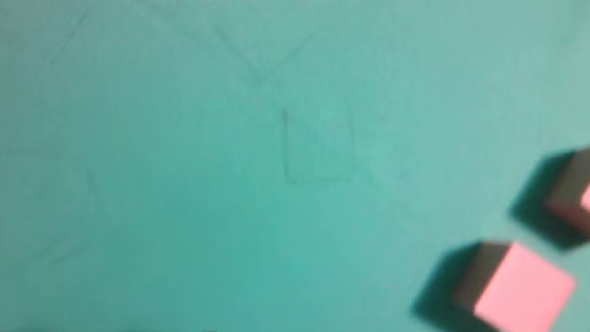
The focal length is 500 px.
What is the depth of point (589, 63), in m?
0.225
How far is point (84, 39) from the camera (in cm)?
21.5
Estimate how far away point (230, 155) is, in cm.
21.9
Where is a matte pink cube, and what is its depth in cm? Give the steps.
Position in the image: (513, 289)
Opposite edges: (492, 326), (535, 253)
Span in pixels = √((535 − 492)² + (326 − 253)²) = 85 px
True span ≈ 3.3 cm
Distance from the camera = focal length × true span ÷ span in pixels = 500 × 3.3 ÷ 85 = 19.4 cm
